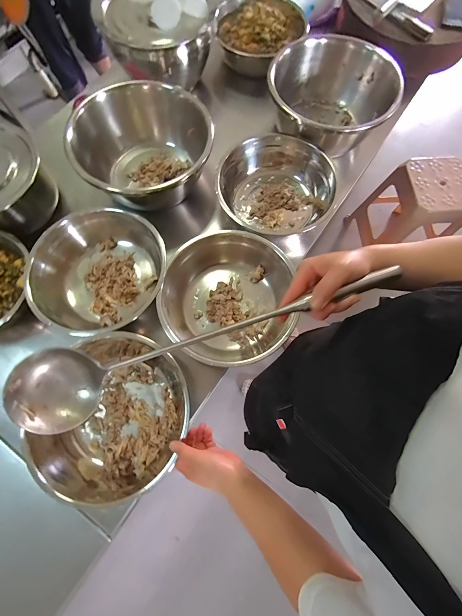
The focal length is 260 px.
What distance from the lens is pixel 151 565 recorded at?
65.02 inches

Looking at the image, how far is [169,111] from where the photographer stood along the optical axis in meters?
0.59

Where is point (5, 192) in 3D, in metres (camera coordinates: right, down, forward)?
(-0.489, -0.250, 0.566)

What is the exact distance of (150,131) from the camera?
2.017 ft

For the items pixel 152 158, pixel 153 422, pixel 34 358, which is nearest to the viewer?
pixel 34 358

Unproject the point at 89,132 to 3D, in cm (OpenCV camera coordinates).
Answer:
(-30.3, -37.4, 55.8)

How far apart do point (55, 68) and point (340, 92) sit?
54.15 inches

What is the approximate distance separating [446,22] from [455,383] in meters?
1.08

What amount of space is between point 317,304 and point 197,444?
32.7 centimetres

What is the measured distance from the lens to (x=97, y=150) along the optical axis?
0.58 meters

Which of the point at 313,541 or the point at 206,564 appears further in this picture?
the point at 206,564

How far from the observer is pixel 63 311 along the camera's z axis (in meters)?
0.51

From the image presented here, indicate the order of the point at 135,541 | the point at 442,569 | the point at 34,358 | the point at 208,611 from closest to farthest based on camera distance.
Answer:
the point at 442,569 < the point at 34,358 < the point at 208,611 < the point at 135,541

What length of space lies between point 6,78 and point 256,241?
95.83 inches

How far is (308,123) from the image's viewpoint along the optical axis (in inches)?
22.53

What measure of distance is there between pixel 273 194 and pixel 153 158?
12.26 inches

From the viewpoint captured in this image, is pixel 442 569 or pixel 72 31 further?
pixel 72 31

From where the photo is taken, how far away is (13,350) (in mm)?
564

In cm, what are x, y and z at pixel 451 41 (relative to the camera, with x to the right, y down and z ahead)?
(59.2, -71.7, 70.1)

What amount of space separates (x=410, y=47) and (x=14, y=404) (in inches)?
46.32

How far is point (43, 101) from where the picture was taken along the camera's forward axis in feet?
5.44

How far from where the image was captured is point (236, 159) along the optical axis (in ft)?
1.94

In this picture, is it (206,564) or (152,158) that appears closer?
(152,158)
